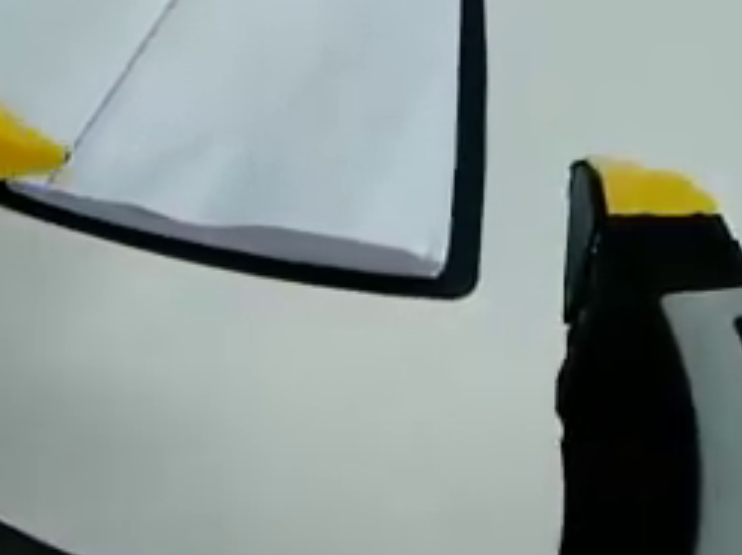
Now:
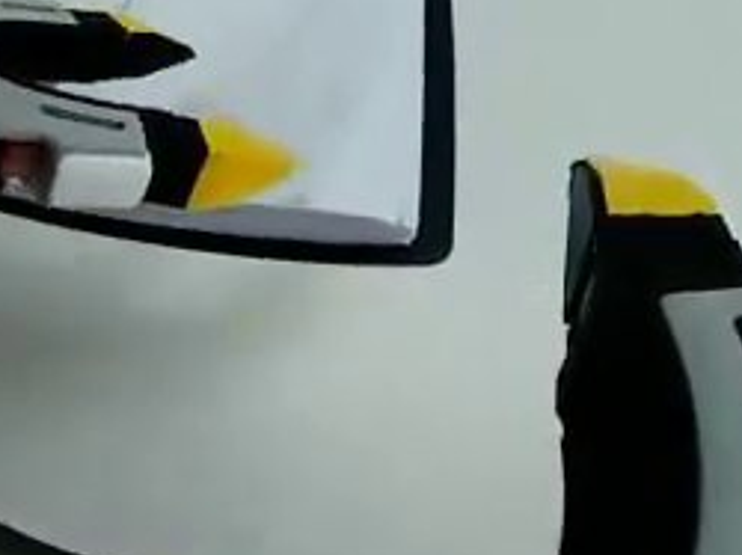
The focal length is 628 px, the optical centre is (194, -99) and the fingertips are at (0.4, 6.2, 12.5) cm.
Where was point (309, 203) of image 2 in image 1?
[338, 230]
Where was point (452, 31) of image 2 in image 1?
[485, 66]
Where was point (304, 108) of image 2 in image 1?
[339, 136]
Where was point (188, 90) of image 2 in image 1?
[224, 110]
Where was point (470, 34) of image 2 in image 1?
[502, 71]
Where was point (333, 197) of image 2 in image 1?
[363, 226]
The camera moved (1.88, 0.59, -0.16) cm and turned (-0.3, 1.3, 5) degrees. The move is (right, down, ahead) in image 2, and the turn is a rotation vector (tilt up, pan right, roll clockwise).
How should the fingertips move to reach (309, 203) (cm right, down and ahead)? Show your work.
Match in image 1: (338, 230)
Lens distortion: too large to triangulate
Estimated depth ≈ 22.5 cm
Right of the camera ≈ 4.5 cm
Down from the camera ≈ 11.9 cm
From the fingertips = (right, down, depth) - fingertips = (4.5, 11.9, 22.5) - (0.4, 6.2, 12.5) = (4.1, 5.7, 10.0) cm
Is that point where the fingertips would close? no
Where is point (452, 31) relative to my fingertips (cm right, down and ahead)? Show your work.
Match in image 1: (485, 66)
Lens distortion: too large to triangulate
Estimated depth ≈ 31.8 cm
Right of the camera ≈ 14.1 cm
Down from the camera ≈ 7.1 cm
From the fingertips = (right, down, depth) - fingertips = (14.1, 7.1, 31.8) - (0.4, 6.2, 12.5) = (13.7, 0.9, 19.3) cm
Is that point where the fingertips would close? no
